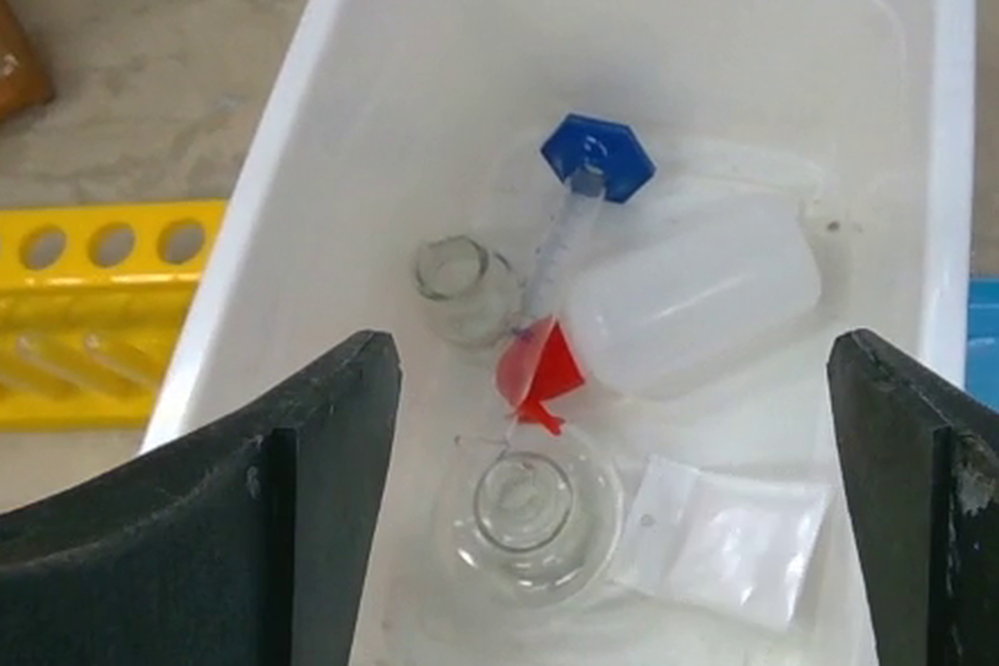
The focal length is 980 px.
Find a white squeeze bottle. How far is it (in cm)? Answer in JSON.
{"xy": [694, 293], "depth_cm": 43.0}
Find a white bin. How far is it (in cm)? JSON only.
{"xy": [914, 143], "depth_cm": 32.6}
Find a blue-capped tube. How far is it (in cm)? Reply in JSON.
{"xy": [592, 155], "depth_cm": 47.0}
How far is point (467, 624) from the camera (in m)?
0.428
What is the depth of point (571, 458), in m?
0.395
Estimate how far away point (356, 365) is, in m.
0.126
